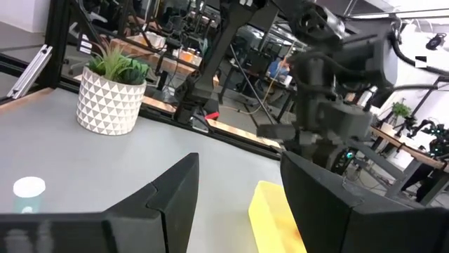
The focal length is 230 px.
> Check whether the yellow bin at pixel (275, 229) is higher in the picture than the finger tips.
No.
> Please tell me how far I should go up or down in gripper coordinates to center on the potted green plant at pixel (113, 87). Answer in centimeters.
Down: 3.4 cm.
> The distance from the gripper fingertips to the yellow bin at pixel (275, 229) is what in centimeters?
27.9 cm.
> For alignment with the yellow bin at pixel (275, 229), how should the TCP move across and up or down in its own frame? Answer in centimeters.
Right: 6.8 cm and down: 21.1 cm.
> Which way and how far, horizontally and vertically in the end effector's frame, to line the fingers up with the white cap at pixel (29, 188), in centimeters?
Left: 22.2 cm and down: 9.6 cm.
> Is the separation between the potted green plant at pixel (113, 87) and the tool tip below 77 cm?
Yes.
